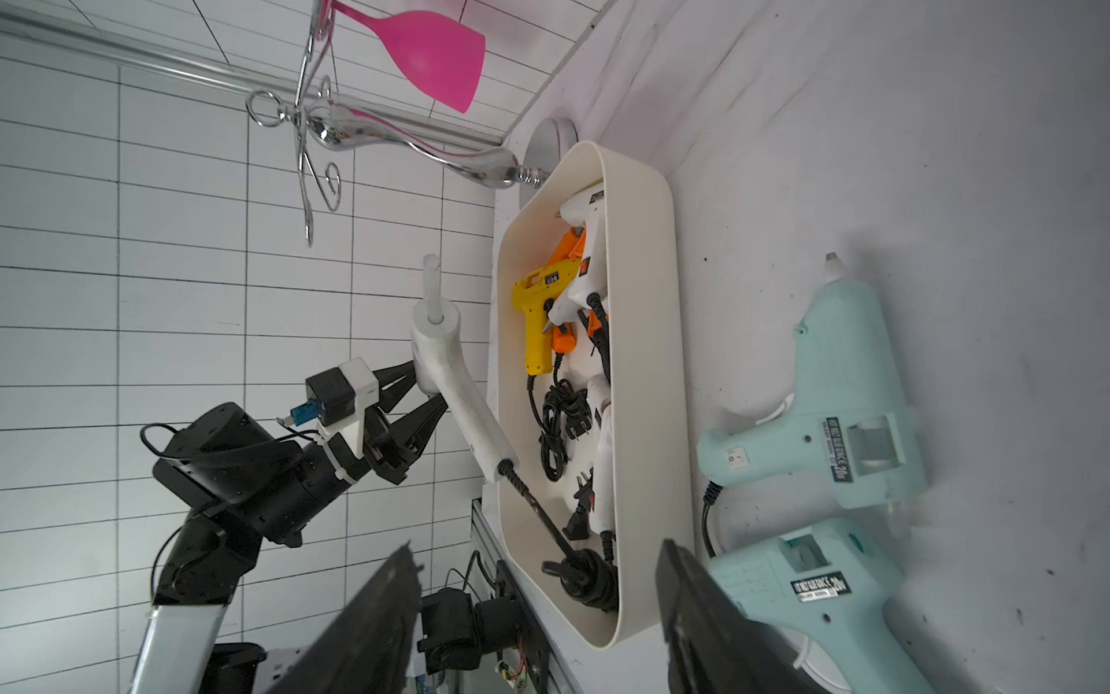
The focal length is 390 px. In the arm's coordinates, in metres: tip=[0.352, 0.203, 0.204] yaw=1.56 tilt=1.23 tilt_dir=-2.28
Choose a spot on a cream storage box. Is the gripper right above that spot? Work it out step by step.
Cream storage box: at (648, 360)
Spot straight below the gripper: (930, 507)
Error right in the picture ≈ -0.126 m
Error up in the picture ≈ 0.076 m
Picture right, in the arm's axes = (cos(yaw), sin(yaw)) = (cos(1.56), sin(1.56)) = (0.011, 1.000)
Picture up, in the arm's axes = (-sin(yaw), cos(yaw)) = (-1.000, 0.011)
Move = error right × picture right + error up × picture up = -0.126 × (0.011, 1.000) + 0.076 × (-1.000, 0.011) = (-0.077, -0.125) m
Target = tip + move = (0.352, 0.203) + (-0.077, -0.125) = (0.275, 0.078) m
Distance to move = √((-0.077)² + (-0.125)²) = 0.147 m
Lined up (within 0.02 m)? 0.147 ≥ 0.02, so no
